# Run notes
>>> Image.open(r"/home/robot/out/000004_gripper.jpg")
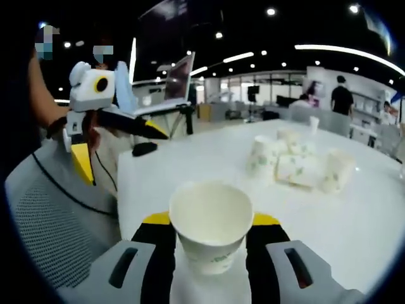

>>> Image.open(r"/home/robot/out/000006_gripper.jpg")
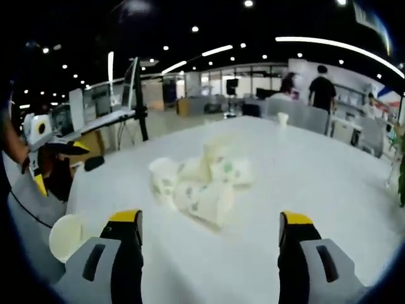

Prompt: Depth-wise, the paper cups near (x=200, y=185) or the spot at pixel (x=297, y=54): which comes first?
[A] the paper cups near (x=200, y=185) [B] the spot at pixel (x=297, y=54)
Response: [A] the paper cups near (x=200, y=185)

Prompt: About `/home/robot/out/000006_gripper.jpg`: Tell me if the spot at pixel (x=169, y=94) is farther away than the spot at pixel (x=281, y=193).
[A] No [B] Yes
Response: [B] Yes

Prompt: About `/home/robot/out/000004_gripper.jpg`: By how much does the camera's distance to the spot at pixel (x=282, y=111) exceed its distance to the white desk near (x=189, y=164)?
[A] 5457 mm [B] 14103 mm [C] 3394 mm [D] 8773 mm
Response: [C] 3394 mm

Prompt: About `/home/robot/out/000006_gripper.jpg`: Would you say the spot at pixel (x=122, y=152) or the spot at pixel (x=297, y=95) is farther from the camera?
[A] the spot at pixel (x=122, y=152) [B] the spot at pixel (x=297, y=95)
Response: [B] the spot at pixel (x=297, y=95)

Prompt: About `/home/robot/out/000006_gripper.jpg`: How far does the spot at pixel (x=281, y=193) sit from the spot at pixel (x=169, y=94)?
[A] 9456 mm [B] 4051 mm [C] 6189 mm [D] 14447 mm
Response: [C] 6189 mm

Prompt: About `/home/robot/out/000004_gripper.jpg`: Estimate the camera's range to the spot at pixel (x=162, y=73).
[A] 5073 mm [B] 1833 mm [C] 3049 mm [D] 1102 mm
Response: [A] 5073 mm

